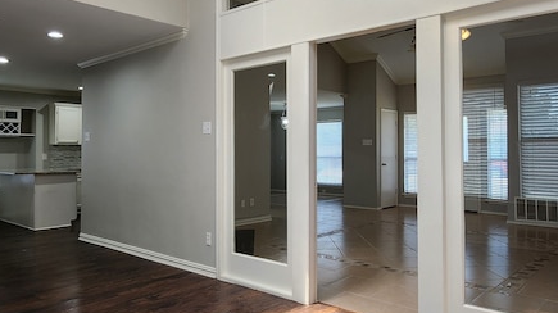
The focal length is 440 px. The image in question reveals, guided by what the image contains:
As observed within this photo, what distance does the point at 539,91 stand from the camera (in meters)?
2.62

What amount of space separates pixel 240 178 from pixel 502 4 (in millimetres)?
2553

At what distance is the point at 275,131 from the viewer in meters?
3.82

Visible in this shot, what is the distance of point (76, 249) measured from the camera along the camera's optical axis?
556cm

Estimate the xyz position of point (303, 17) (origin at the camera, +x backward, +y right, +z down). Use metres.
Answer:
(-3.41, 0.19, -1.09)

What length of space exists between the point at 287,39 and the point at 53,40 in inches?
114

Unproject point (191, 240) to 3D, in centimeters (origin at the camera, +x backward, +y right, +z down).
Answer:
(-445, -87, 83)

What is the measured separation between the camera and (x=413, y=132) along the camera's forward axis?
347 inches

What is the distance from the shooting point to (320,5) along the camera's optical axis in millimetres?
3298

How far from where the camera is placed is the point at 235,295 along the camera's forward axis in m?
3.69

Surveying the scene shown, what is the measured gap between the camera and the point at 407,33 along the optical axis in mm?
7107

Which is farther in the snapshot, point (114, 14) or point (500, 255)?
point (114, 14)

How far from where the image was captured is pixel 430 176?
2.73 metres

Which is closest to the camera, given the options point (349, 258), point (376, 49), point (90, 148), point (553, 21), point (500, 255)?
point (553, 21)

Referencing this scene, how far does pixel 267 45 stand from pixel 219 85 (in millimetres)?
680

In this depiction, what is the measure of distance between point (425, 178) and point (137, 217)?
3.57 metres

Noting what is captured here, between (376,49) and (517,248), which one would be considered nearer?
(517,248)

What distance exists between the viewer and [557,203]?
103 inches

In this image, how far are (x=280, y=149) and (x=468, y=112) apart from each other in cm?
157

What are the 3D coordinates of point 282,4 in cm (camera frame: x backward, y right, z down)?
(-355, 3, -124)

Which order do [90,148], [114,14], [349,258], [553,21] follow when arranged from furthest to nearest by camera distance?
[90,148], [349,258], [114,14], [553,21]

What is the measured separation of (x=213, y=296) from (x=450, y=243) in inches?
77.2

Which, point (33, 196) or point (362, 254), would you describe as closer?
point (362, 254)
